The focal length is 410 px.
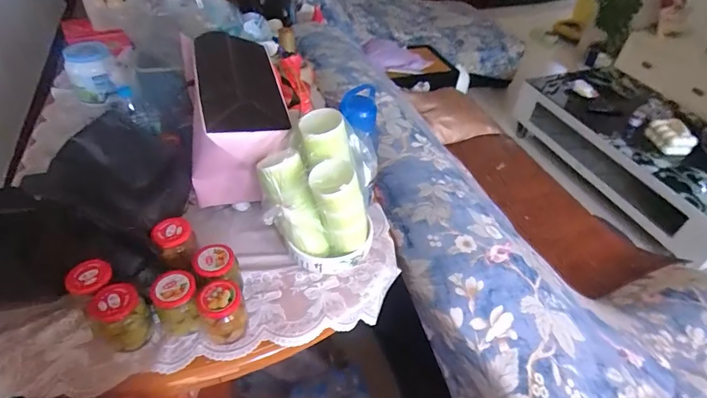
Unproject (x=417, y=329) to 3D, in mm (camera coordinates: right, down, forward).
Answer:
(202, 412, 1284)

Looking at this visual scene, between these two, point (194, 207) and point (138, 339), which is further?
point (194, 207)

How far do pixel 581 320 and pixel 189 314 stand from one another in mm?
805

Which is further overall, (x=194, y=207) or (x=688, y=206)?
(x=688, y=206)

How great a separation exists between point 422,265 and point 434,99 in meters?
1.409

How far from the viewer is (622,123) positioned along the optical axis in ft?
7.705

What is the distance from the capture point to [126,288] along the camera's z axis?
70.5cm

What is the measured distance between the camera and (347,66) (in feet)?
4.669

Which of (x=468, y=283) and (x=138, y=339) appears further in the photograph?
(x=468, y=283)

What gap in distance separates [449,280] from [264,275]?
1.287 feet

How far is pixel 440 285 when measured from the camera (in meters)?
0.866

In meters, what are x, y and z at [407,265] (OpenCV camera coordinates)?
(0.126, 0.154, 0.948)

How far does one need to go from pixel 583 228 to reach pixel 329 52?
1228mm

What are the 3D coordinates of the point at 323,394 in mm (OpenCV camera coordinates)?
(-94, 624, 1304)

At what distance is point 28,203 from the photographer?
749 millimetres

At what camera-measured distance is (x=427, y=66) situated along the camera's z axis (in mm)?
2278

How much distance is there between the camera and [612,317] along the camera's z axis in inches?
41.00

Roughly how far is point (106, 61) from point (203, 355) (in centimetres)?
101.2

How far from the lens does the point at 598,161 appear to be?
2.212 metres

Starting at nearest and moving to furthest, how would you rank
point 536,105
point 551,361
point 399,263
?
point 551,361 → point 399,263 → point 536,105

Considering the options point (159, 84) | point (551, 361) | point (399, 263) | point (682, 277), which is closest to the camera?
point (551, 361)

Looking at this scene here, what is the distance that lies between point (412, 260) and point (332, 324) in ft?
0.800

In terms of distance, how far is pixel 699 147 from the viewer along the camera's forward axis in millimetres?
1996
